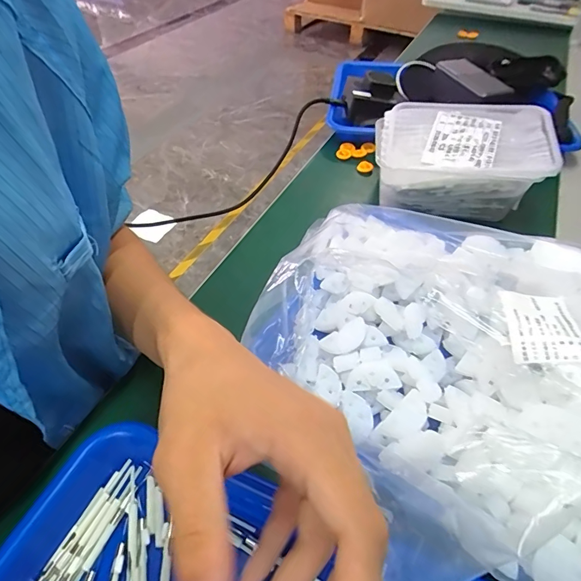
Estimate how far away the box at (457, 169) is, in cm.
46.5
